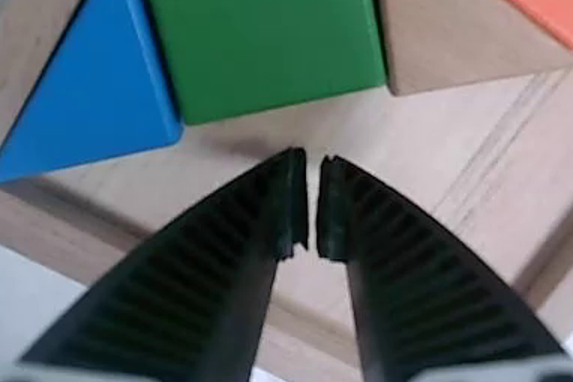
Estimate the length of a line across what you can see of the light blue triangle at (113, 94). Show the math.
Real size: about 2.5 cm
Edge pixels: (51, 60), (181, 132)
Size in the image = sqrt((181 - 51)^2 + (132 - 60)^2) = 149 px
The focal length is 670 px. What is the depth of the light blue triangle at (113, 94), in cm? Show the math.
Distance = focal length * real size / size in the image = 670 * 2.5 / 149 = 11.2 cm
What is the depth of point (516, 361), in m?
0.08
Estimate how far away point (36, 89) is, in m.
0.12
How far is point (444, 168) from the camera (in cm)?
13.3
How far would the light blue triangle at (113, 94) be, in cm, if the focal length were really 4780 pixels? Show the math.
Distance = focal length * real size / size in the image = 4780 * 2.5 / 149 = 80.2 cm
